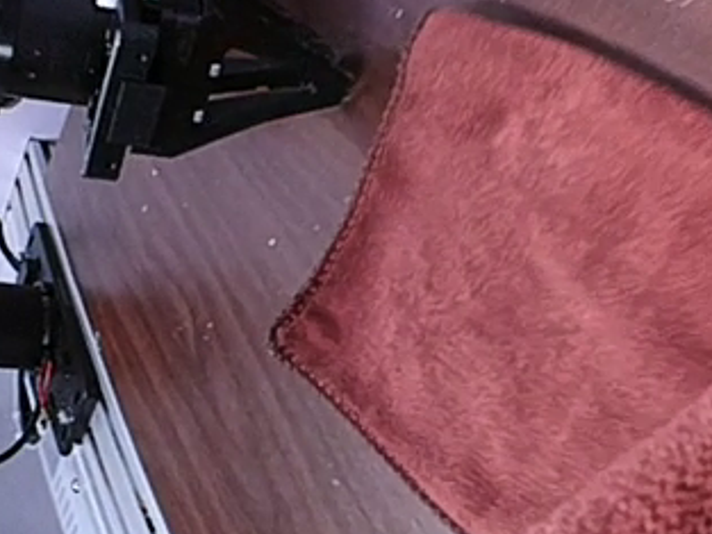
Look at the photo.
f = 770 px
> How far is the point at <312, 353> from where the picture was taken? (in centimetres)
28.9 centimetres
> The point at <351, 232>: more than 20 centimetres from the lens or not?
yes
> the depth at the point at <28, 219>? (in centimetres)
64.1 centimetres
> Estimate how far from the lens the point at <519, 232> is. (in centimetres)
24.0 centimetres
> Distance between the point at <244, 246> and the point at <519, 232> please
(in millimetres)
161 millimetres
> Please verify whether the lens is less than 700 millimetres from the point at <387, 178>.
yes
